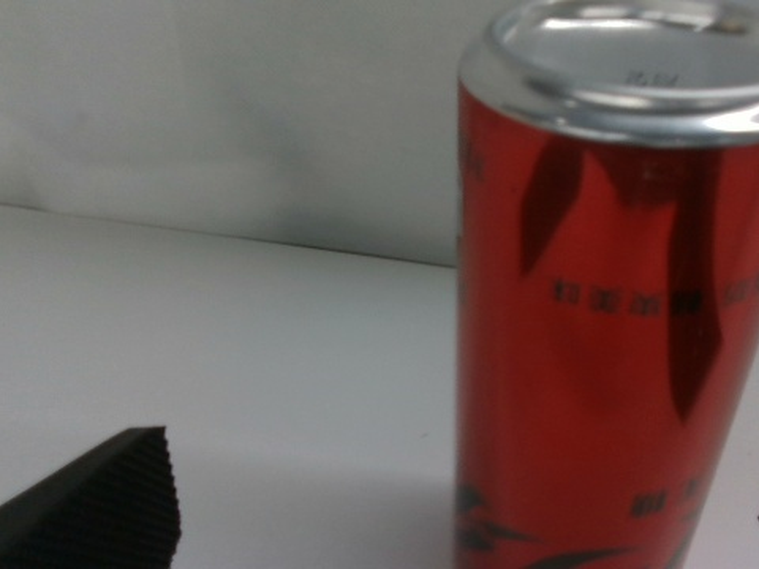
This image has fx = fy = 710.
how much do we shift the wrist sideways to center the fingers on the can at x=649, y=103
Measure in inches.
1.1 inches to the right
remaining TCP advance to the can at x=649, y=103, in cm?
1.9 centimeters
